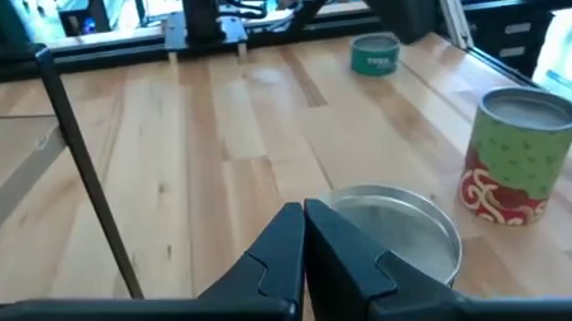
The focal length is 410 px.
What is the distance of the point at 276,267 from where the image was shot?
0.069 meters

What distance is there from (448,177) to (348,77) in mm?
221

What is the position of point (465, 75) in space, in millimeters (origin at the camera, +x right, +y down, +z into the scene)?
(226, -109, 529)

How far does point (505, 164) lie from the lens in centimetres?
29.0

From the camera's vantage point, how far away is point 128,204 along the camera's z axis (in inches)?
13.78

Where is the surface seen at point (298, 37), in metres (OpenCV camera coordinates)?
(0.018, -0.196, 0.647)

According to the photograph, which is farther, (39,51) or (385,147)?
(385,147)

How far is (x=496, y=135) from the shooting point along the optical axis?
11.21 inches

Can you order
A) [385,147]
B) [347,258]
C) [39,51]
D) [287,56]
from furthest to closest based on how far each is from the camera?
1. [287,56]
2. [385,147]
3. [39,51]
4. [347,258]

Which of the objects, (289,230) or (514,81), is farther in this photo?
(514,81)

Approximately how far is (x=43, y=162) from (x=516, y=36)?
77.2 cm

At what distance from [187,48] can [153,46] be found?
0.063m

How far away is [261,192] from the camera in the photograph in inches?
14.05

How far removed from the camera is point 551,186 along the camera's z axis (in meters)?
0.299

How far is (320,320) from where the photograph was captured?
8.8cm

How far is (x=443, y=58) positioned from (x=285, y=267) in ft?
1.877

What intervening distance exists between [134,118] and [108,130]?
0.114 ft

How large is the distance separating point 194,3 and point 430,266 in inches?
21.14

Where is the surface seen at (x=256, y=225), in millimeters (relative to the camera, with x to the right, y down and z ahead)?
(-24, 51, 324)

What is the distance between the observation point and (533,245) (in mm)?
299

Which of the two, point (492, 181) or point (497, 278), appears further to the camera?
point (492, 181)

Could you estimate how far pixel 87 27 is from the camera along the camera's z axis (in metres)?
2.074

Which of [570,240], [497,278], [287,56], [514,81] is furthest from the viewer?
[287,56]
